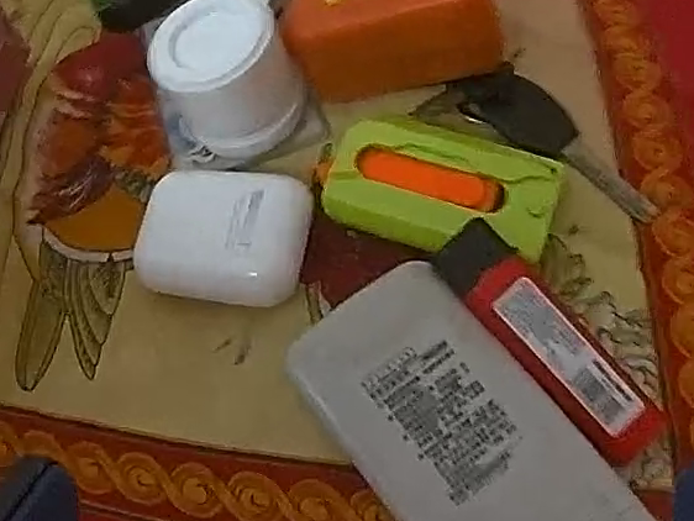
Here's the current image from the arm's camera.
Turning the image 90 degrees clockwise, in which half would the white case at [226, 236] land, bottom or top?
top
A person stands in front of the camera, facing it. Which of their hands, left or right, is farther from the grey-white remote at [479, 480]?
right
Would a right-to-left scan of this photo reach the white jar at [220, 73] before the key at [529, 122]?
no
Splitting the photo down the middle, which half would be wrong to throw away if the white case at [226, 236] is needed, right or left?
left
Suppose the frame were flipped horizontally; would the white jar at [220, 73] then be leftward of the key at [529, 122]?
no
